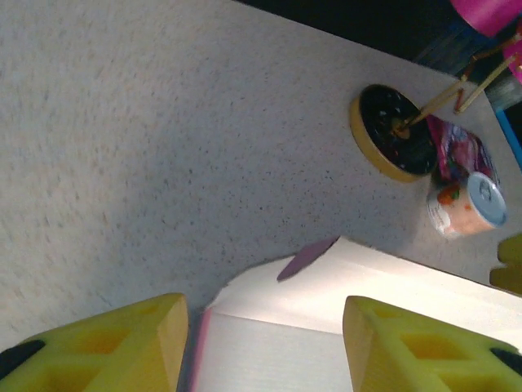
If the robot grabbed at the view's centre and missed the can at x=468, y=207, which way should the next attempt move, left or right? right
Between the can at x=468, y=207 and the image centre, which has the larger pixel x-coordinate, the object or the centre? the object
